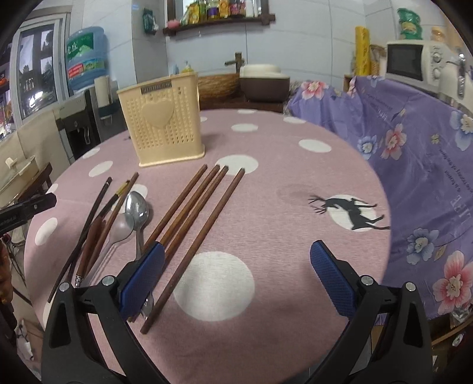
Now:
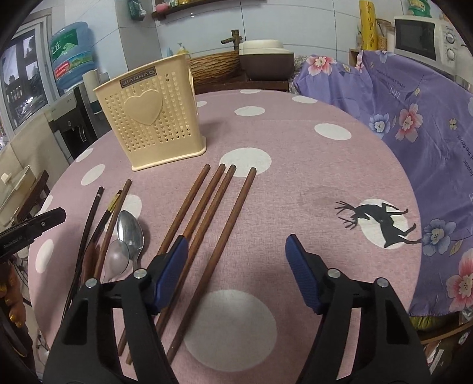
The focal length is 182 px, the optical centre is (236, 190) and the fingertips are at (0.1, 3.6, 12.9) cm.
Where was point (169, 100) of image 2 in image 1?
[179, 109]
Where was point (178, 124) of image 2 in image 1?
[184, 130]
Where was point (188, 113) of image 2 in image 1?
[193, 122]
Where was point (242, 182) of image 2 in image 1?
[232, 178]
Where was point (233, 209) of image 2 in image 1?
[223, 196]
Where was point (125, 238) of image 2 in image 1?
[134, 211]
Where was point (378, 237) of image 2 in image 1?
[345, 221]
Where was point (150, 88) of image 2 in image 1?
[165, 97]
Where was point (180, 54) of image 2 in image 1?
[188, 71]
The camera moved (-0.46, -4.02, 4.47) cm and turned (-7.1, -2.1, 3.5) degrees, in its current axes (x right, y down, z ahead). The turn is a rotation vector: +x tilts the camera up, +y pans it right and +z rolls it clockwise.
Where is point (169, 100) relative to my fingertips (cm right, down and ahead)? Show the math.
In image 1: (179, 109)
Lens distortion: too large to triangulate
Depth: about 20.5 cm
Right of the camera: about -8.8 cm
Down from the camera: about -11.7 cm
Offset = (right, down, depth) - fingertips = (-8.8, -11.7, 20.5) - (0.1, 3.6, 12.9) = (-8.9, -15.3, 7.6) cm
Would closing now pinch that exact spot? no
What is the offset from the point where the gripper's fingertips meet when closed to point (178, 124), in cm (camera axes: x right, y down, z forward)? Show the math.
In image 1: (184, 130)
Lens distortion: small
Without the rotation = (184, 130) rotated by (7.1, 2.1, -3.5) degrees = (184, 108)
Shift in y = 108 - 124 = -16 px
Pixels from centre = 108 - 190 = -82 px
Depth = (focal length * move down - pixels from centre * move ahead) / shift = (182 * (-4.02) - (-82) * 4.47) / (-16) = (-731.64 - (-366.54)) / (-16) = -365.1 / (-16) = 22.8 cm
Right of the camera: about -8.0 cm
Down from the camera: about -9.1 cm
Offset = (right, down, depth) - fingertips = (-8.0, -9.1, 22.8) - (0.1, 3.6, 12.9) = (-8.1, -12.7, 9.9) cm
Would closing now pinch that exact spot? no
